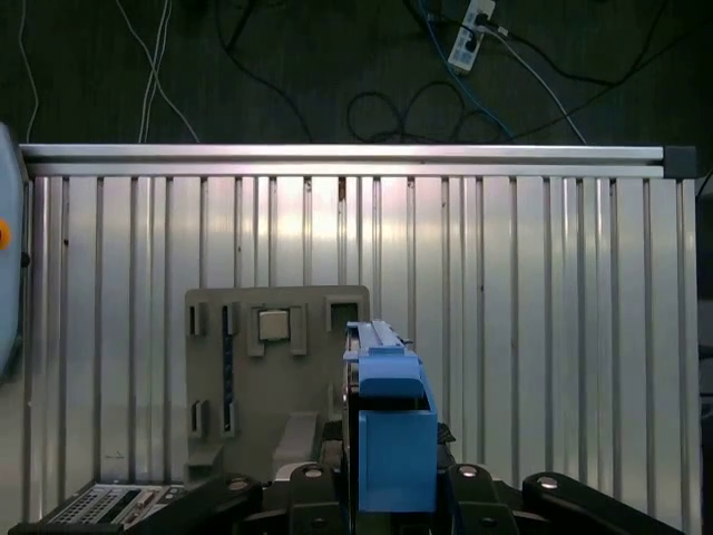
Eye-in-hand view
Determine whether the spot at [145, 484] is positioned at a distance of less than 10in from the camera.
Nope
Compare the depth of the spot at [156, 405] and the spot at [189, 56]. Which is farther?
When the spot at [156, 405] and the spot at [189, 56] are compared by camera distance, the farther is the spot at [189, 56].
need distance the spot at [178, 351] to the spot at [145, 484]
The 3D distance between the spot at [178, 351] and the spot at [145, 484] comes to 6.0in.
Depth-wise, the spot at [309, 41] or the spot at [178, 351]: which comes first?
Looking at the spot at [309, 41] and the spot at [178, 351], the camera sits closer to the spot at [178, 351].
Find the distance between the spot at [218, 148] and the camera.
Measured from the camera, the spot at [218, 148] is 20.1in away.
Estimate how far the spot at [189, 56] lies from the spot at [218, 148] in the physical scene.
The distance of the spot at [218, 148] from the spot at [189, 56] is about 41.5in.
